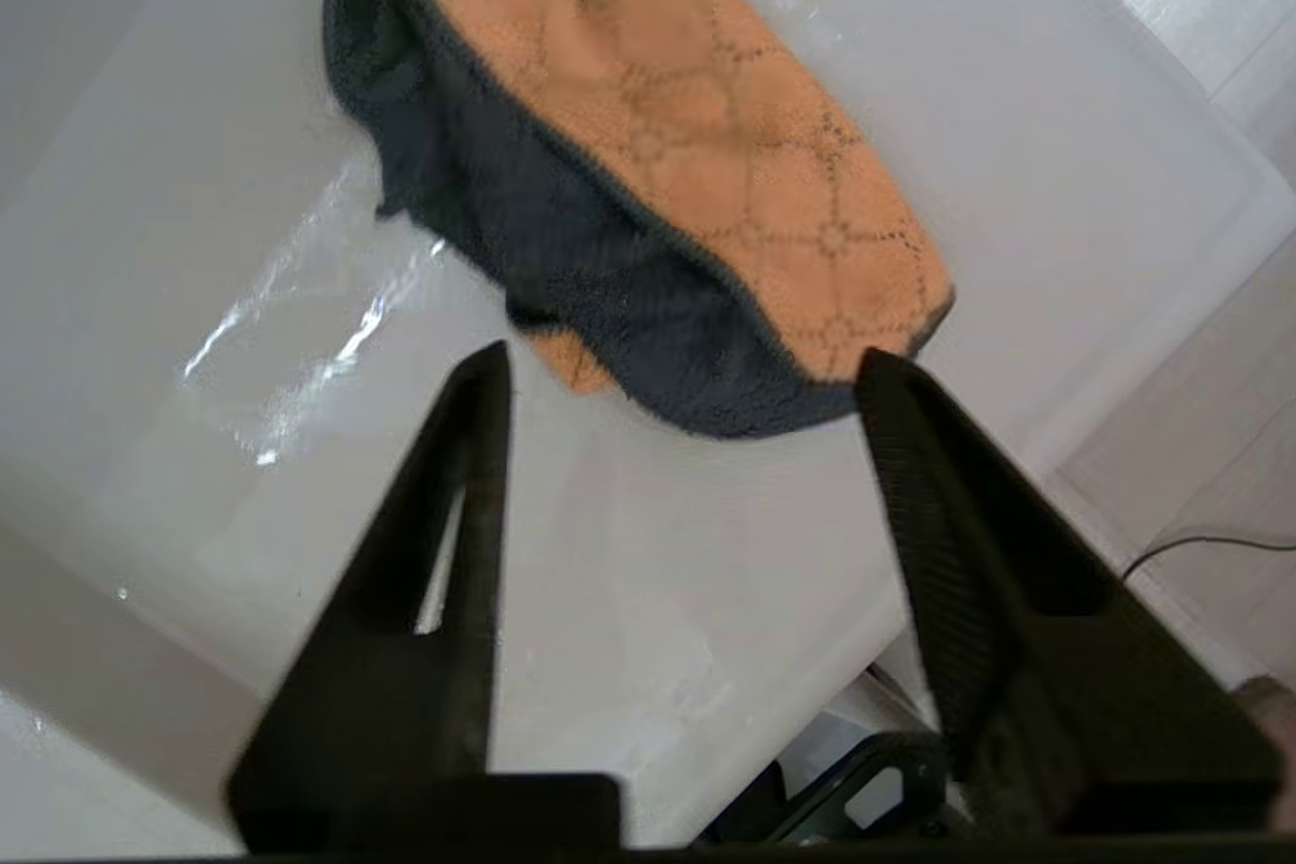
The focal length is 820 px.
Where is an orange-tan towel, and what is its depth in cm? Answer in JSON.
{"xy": [621, 148], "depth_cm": 24.5}
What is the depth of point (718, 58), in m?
0.241
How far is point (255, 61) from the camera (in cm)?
26.0
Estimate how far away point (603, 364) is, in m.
0.267
